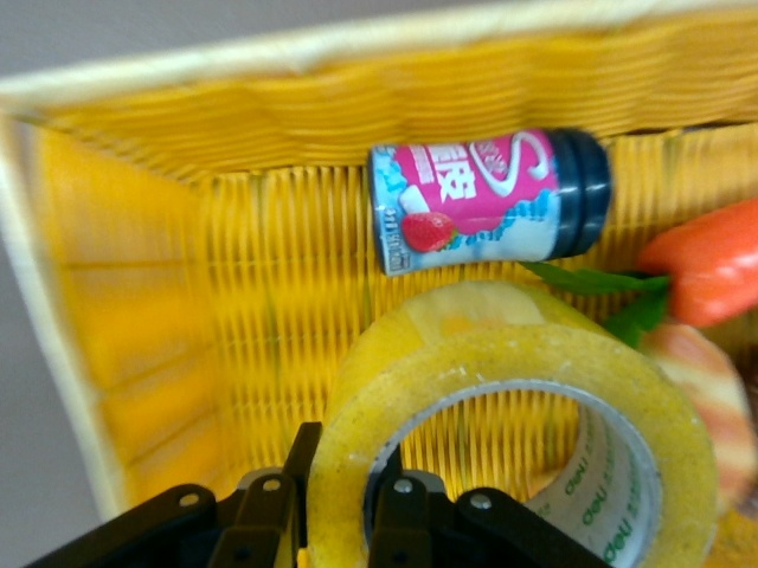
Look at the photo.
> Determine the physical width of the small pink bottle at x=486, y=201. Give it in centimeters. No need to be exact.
4 centimeters
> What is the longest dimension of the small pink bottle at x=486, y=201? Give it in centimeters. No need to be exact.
8 centimeters
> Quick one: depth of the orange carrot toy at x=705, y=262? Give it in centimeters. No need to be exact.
17 centimeters
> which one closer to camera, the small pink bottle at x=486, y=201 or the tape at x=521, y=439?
The small pink bottle
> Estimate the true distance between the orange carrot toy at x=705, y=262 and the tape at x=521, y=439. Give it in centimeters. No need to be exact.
12 centimeters
